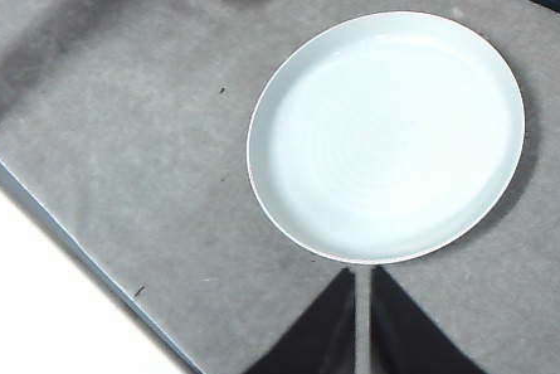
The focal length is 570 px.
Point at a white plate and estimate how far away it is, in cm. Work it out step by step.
Position in the image: (384, 144)
Edge pixels: (248, 137), (522, 137)
Apparent size = 522 − 248 = 274 px
Physical size ≈ 18.4 cm
Distance = focal length × physical size / apparent size = 570 × 18.4 / 274 = 38.3 cm
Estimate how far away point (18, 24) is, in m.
0.537
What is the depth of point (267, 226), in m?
0.382
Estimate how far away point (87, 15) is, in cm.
51.8
